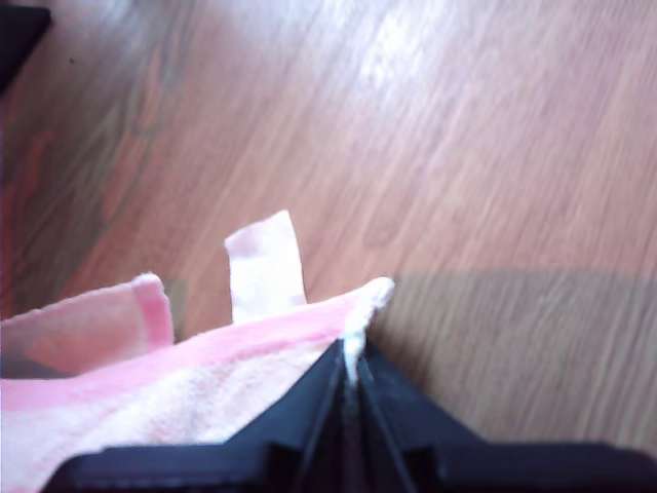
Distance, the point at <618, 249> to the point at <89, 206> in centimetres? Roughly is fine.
23

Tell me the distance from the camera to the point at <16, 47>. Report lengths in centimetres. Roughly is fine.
36

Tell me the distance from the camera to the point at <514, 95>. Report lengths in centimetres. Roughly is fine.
15

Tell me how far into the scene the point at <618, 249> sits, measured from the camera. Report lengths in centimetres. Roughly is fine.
12

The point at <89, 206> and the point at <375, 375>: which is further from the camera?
point at <89, 206>

